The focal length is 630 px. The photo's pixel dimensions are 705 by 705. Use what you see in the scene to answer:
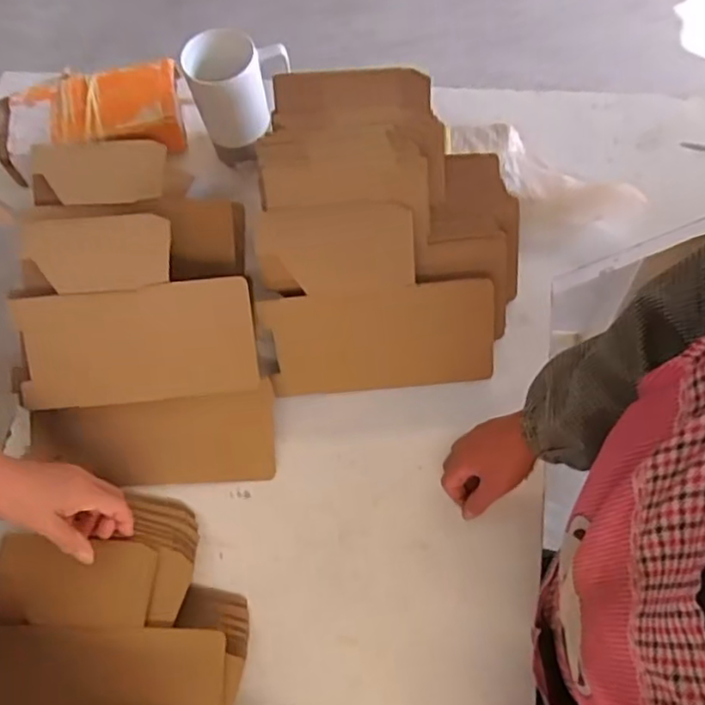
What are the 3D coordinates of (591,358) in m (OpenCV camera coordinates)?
(0.194, 0.009, 0.517)

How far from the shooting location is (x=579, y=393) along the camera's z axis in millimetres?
511

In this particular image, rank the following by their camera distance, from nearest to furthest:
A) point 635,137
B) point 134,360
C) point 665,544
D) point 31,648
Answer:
point 665,544
point 31,648
point 134,360
point 635,137

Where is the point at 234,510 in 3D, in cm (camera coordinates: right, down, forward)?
(-12.7, 17.5, 66.9)

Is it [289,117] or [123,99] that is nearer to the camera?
[289,117]

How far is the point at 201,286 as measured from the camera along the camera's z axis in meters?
0.670

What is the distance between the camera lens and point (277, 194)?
696 mm

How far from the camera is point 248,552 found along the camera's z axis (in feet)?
2.121

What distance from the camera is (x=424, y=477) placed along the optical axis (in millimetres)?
676

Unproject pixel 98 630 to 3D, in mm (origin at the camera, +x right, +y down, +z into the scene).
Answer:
(-242, 267, 569)

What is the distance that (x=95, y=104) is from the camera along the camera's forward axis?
0.922m

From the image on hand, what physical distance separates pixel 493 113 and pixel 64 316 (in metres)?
0.607

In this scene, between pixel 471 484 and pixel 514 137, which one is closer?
pixel 471 484

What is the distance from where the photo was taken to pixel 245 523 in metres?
0.661

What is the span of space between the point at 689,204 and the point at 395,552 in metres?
0.558

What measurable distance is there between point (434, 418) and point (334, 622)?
0.248 m

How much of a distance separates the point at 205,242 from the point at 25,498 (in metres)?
0.352

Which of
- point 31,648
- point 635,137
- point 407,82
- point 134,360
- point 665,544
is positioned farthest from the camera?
point 635,137

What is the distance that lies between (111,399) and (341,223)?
304mm

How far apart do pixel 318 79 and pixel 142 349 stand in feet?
1.139

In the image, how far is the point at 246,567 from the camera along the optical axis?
2.095 feet

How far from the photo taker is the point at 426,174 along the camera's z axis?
0.690 meters

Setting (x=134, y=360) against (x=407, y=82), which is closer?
(x=134, y=360)
